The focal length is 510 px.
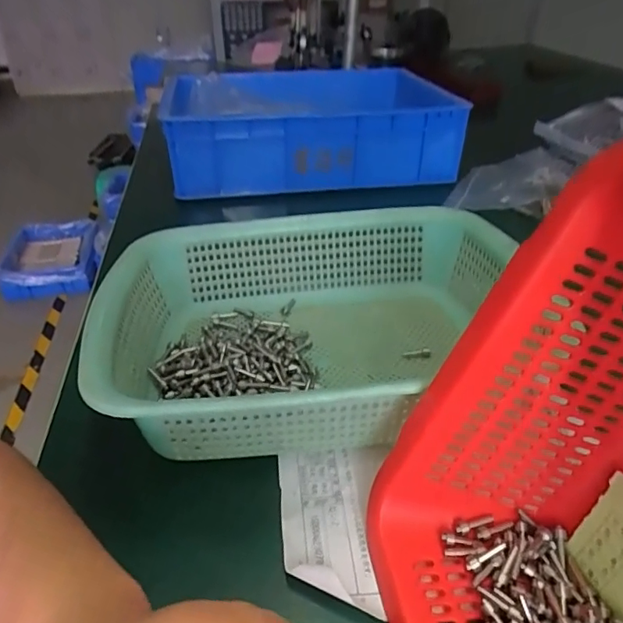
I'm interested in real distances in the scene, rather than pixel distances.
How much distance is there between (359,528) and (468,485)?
67 mm

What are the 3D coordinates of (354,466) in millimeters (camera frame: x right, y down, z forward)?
(27, 99, 327)

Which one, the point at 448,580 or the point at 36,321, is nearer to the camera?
the point at 448,580

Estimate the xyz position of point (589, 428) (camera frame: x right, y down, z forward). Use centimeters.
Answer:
(13.6, 5.7, 25.1)

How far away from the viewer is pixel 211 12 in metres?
2.168

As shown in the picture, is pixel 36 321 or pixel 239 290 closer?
pixel 239 290

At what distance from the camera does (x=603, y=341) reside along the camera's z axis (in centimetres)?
22.7

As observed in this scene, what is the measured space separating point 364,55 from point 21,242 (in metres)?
1.230

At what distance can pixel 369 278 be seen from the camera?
46.9 centimetres

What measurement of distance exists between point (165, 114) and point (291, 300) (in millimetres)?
285

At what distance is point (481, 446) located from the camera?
259 mm

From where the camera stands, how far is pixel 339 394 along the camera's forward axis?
0.266m

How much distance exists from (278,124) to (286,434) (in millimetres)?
413

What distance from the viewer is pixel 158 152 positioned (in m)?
0.870

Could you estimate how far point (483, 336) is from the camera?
231mm

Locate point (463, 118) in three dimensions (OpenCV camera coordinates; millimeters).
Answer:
(189, -241, 639)

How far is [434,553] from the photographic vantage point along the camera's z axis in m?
0.265

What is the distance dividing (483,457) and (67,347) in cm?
145.8

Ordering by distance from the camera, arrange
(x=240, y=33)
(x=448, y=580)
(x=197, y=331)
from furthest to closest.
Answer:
(x=240, y=33) > (x=197, y=331) > (x=448, y=580)

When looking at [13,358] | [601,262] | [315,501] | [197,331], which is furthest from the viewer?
[13,358]

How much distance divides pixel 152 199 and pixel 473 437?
78.6 centimetres

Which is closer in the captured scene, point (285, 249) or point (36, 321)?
point (285, 249)

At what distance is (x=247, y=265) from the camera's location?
442mm
